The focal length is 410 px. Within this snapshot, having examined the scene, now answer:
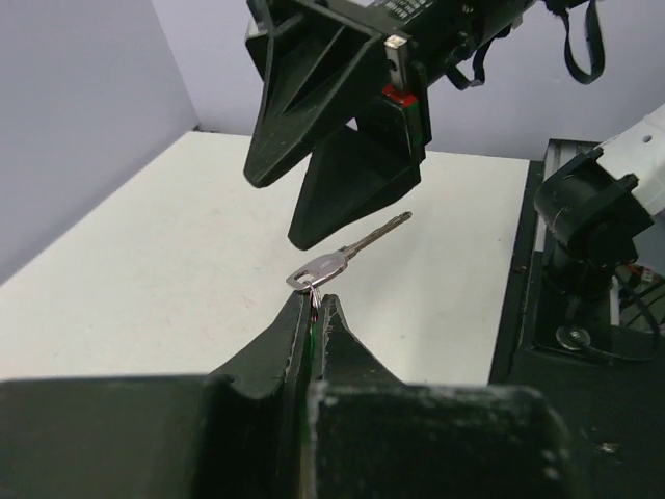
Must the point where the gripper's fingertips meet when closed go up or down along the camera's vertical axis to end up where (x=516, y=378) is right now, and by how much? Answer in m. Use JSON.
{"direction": "down", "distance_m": 0.104}

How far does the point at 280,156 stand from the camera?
0.561ft

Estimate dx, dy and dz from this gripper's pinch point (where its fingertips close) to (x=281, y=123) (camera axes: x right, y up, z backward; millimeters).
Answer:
(-17, 75, -30)

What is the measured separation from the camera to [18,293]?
0.603 metres

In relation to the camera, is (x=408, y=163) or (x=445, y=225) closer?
(x=408, y=163)

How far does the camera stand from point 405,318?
1.526 ft

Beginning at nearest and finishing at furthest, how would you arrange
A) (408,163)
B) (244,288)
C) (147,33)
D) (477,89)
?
(408,163)
(244,288)
(477,89)
(147,33)

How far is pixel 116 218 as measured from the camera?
2.312 ft

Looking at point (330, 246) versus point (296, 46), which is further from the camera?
point (330, 246)

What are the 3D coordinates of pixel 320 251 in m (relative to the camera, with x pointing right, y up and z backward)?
(-0.013, 0.004, -0.565)

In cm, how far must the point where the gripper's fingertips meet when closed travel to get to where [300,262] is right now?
40.9

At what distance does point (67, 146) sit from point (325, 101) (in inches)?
27.46

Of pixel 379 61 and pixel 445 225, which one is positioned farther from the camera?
pixel 445 225

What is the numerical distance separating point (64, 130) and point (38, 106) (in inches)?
2.03

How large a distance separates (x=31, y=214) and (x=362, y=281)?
557 mm

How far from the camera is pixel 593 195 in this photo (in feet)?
1.144

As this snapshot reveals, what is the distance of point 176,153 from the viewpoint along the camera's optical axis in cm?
84.3

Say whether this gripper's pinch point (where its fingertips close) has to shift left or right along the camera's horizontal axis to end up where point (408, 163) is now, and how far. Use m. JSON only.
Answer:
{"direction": "right", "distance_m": 0.049}

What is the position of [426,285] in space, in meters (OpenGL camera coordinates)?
(0.116, -0.038, -0.495)

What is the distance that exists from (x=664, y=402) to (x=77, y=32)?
926mm

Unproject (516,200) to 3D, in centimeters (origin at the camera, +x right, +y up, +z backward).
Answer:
(26.5, 7.7, -57.9)

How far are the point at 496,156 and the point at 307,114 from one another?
24.50 inches

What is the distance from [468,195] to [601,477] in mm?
385

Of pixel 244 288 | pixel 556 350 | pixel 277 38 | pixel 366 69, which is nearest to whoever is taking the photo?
pixel 366 69

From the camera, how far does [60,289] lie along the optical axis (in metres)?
0.595

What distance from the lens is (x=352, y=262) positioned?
21.32 inches

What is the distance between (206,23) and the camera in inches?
30.34
